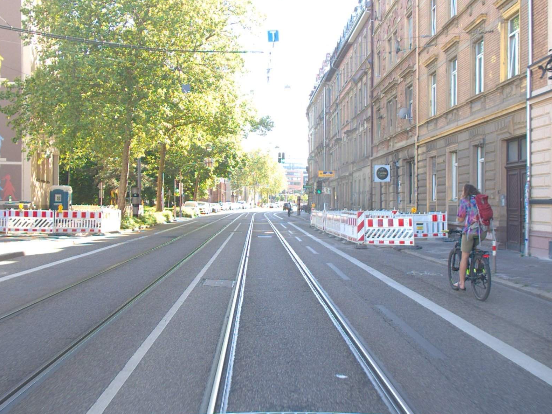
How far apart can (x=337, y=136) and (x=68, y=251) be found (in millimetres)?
39899

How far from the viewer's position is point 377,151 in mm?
36835

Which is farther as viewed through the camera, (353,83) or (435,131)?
(353,83)

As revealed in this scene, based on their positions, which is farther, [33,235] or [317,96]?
[317,96]

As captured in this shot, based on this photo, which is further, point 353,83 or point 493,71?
point 353,83

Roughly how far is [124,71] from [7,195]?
1088cm

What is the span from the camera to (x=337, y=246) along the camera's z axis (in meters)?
19.7

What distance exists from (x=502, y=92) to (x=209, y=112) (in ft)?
77.2

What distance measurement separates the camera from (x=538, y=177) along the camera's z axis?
15.8m

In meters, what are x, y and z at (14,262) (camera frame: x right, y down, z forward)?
(-6.65, 1.34, 14.29)

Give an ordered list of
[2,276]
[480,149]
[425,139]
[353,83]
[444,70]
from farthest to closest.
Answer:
[353,83] > [425,139] > [444,70] > [480,149] > [2,276]

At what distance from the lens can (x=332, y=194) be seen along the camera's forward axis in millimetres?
58679

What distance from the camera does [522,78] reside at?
16.8 metres

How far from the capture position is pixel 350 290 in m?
9.80

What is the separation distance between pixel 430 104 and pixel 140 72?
44.6ft

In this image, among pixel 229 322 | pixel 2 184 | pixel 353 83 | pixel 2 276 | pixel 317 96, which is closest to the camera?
pixel 229 322

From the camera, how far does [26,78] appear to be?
3133 cm

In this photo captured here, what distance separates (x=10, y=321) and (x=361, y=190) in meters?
36.2

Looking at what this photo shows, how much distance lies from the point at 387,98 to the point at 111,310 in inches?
1120

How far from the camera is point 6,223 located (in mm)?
25010

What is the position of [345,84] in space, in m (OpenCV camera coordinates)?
(6.04, -10.12, 49.14)

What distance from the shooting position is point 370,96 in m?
37.8

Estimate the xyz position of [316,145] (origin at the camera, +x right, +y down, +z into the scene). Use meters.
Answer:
(5.44, -7.85, 75.25)
